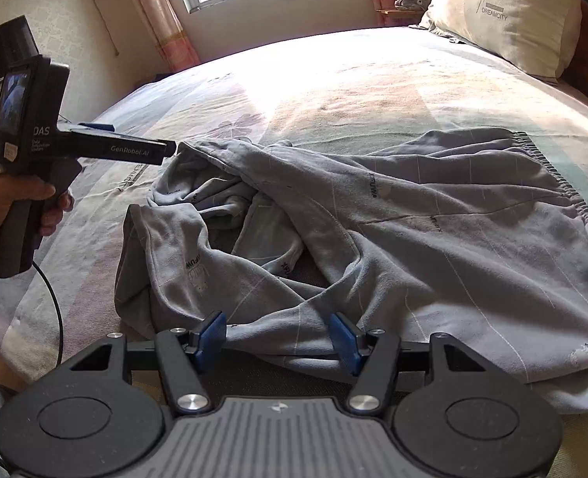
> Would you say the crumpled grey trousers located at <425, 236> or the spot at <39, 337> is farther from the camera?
The spot at <39, 337>, it's more distant.
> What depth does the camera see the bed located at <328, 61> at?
About 65.5 cm.
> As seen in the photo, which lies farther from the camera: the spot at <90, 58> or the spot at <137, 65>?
The spot at <137, 65> sits farther back.
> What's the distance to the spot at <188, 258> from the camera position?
The spot at <188, 258> sits about 17.8 cm away.
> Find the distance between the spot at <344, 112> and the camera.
Estimated at 39.3 cm.
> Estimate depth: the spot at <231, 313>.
16.3 cm or so.
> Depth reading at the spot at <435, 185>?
Estimated at 23.2 cm.
